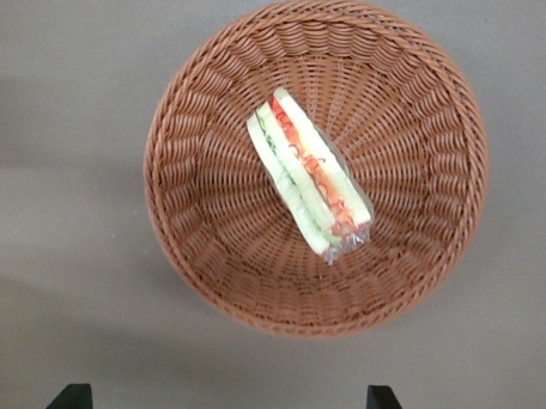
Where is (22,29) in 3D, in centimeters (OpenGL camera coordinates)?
(-22.9, 15.9, -43.3)

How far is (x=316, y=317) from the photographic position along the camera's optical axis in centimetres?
44.2

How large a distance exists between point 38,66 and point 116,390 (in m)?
0.356

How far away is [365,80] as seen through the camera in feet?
1.373

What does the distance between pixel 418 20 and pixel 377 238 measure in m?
0.198

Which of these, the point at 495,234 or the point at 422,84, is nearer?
the point at 422,84

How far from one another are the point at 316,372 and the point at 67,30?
425 mm

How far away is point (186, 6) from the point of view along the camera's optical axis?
0.425 m

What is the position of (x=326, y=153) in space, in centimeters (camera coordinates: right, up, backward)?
(4.0, 3.8, -35.7)

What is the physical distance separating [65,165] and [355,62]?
29.3 centimetres

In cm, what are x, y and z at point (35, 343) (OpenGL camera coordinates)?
(-26.9, -15.8, -50.9)

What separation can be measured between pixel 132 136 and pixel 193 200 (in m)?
0.085

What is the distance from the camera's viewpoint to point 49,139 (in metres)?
0.455

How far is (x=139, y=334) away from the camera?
502 millimetres

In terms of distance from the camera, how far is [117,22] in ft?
1.408

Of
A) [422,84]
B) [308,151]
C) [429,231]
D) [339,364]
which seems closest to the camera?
[308,151]

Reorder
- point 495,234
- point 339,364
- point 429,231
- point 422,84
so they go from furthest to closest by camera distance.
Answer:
point 339,364, point 495,234, point 429,231, point 422,84

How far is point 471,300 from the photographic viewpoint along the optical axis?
0.480 m

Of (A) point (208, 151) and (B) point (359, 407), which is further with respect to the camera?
(B) point (359, 407)

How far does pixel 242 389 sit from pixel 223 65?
34.8cm

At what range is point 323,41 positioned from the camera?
0.399 meters

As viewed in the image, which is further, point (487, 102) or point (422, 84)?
point (487, 102)

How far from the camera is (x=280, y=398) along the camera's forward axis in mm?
516
